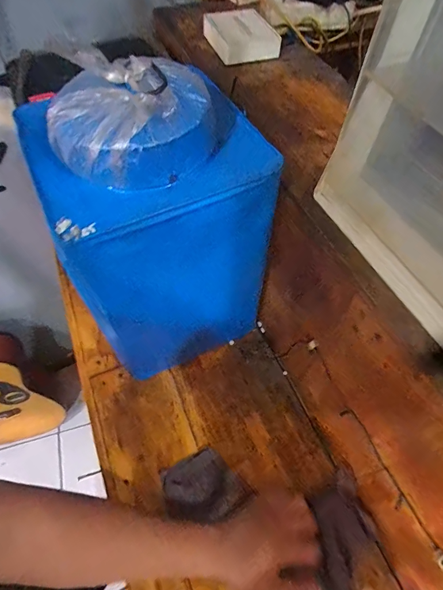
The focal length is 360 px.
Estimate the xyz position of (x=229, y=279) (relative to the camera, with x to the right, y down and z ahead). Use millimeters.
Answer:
(11, -21, 485)

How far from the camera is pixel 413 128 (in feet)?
1.09

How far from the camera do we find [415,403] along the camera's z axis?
0.33 metres

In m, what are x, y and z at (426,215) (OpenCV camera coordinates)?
(0.201, -0.078, 0.352)

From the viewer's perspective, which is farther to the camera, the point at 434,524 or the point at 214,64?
the point at 214,64

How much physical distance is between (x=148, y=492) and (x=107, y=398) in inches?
6.19

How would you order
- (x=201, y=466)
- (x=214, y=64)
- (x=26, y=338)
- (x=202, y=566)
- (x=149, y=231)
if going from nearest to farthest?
(x=149, y=231)
(x=202, y=566)
(x=201, y=466)
(x=214, y=64)
(x=26, y=338)

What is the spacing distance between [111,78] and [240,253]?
0.23m

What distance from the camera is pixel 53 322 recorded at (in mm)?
1329

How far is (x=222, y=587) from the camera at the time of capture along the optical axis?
45.6 centimetres

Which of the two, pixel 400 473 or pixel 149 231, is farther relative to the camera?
pixel 400 473

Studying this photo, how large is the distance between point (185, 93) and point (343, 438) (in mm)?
448

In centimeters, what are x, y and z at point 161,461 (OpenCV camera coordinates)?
(-8.8, 24.5, 52.8)

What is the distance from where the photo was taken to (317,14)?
0.59 meters

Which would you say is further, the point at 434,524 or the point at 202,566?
the point at 202,566

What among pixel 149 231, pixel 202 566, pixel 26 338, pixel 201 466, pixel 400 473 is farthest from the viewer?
pixel 26 338

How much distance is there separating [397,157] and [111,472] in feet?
1.78

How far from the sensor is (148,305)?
0.46 meters

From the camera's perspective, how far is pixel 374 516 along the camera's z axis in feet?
1.47

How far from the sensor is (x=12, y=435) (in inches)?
51.97

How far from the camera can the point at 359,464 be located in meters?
0.46

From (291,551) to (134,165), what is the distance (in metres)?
0.47

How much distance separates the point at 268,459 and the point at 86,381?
0.32m
